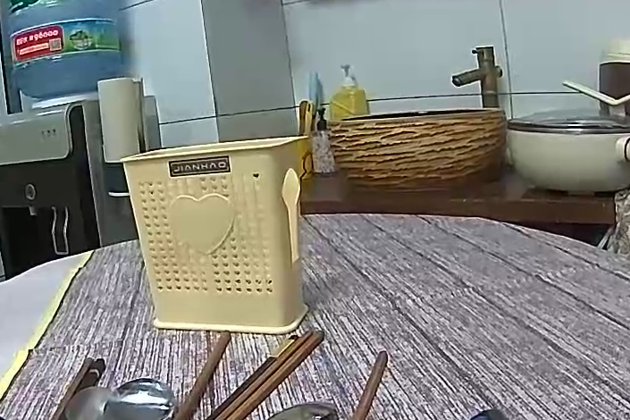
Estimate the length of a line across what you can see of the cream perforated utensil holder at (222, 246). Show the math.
True size ~ 13.7 cm
Opposite edges: (141, 253), (299, 236)
Size in the image = sqrt((299 - 141)**2 + (253 - 236)**2) = 159 px
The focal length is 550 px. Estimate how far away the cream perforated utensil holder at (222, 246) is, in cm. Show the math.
Distance = focal length * true size / size in the image = 550 * 13.7 / 159 = 47.4 cm
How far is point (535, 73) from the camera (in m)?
1.128
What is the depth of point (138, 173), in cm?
44.9
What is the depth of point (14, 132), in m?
1.070
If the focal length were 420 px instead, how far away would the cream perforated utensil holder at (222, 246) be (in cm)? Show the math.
Distance = focal length * true size / size in the image = 420 * 13.7 / 159 = 36.2 cm
